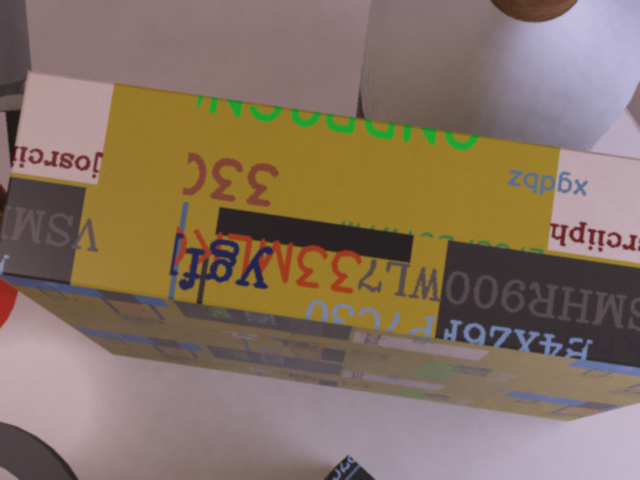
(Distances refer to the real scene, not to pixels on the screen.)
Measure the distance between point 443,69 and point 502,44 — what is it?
0.026 meters

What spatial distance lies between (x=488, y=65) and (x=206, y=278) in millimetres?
104

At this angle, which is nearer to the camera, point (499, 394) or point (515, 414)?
point (499, 394)

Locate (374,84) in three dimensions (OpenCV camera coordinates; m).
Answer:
(0.017, -0.050, 0.543)

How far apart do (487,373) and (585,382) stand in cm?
3.5

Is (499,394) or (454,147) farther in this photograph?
(499,394)

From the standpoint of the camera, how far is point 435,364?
1.806 feet

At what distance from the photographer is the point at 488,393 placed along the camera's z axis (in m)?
0.647

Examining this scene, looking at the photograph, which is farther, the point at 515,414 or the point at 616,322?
the point at 515,414

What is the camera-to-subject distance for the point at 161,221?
468 mm

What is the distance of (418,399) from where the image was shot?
2.454 ft

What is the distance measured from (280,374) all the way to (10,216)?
0.265 metres

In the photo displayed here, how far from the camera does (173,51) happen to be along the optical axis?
771 mm

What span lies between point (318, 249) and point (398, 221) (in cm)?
2.3

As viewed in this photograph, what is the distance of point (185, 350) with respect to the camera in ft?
2.153

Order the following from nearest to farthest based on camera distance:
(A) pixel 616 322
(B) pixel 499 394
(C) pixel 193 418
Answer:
1. (A) pixel 616 322
2. (B) pixel 499 394
3. (C) pixel 193 418

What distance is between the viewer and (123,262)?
1.529 feet

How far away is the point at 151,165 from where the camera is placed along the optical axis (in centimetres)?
47.0

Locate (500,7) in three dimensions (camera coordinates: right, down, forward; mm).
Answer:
(50, -64, 468)

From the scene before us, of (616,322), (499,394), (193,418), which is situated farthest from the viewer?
(193,418)

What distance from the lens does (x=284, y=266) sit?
466 mm

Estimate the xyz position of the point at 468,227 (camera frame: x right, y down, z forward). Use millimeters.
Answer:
(41, -3, 468)

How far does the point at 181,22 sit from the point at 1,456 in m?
0.210
